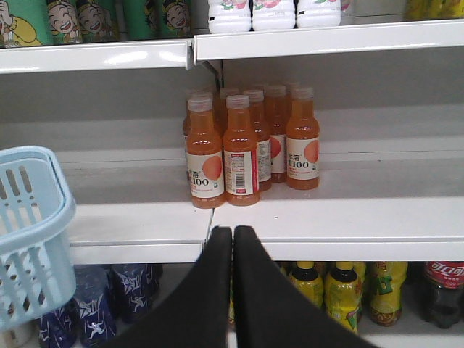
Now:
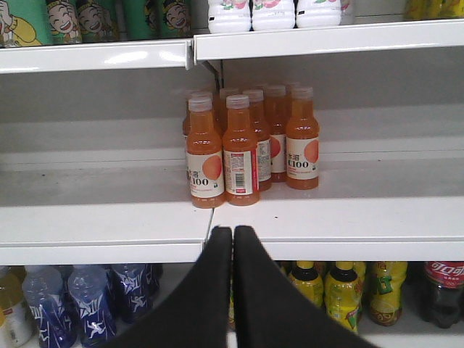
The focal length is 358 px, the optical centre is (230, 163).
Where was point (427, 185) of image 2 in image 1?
[427, 186]
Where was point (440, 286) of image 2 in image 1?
[440, 287]
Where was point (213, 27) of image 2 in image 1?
[213, 28]
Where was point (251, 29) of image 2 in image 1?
[252, 29]
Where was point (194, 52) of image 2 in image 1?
[194, 52]
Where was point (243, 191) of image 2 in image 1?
[244, 191]
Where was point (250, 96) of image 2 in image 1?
[250, 96]
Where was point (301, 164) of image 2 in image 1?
[302, 165]
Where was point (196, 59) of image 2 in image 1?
[197, 59]
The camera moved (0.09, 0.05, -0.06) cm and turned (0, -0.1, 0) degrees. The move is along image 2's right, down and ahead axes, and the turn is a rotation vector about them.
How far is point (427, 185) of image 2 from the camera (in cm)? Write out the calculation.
In image 1: (427, 186)
Lens distortion: small
Corrected for the turn = (427, 186) rotated by (0, 0.1, 0) degrees = (428, 186)
Disparity in x = 428 - 427 = 1 px, too small to triangulate
Estimated depth: about 68.9 cm
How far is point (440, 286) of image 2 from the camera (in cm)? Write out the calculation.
In image 1: (440, 287)
Lens distortion: small
Corrected for the turn = (440, 287) rotated by (0, 0.1, 0) degrees = (441, 287)
Disparity in x = 441 - 440 = 1 px, too small to triangulate
Estimated depth: about 70.1 cm
